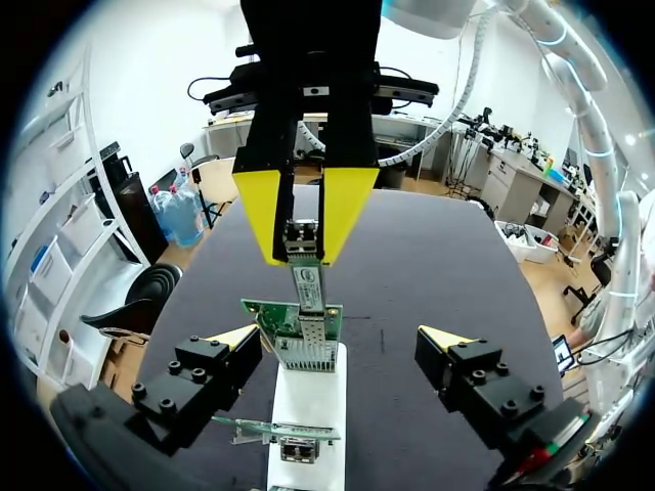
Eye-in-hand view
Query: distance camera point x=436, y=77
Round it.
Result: Roughly 183 centimeters.
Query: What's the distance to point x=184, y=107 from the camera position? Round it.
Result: Roughly 153 centimeters.
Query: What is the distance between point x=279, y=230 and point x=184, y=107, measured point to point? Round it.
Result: Best guess: 269 centimeters.
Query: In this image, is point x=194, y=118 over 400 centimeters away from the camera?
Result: No
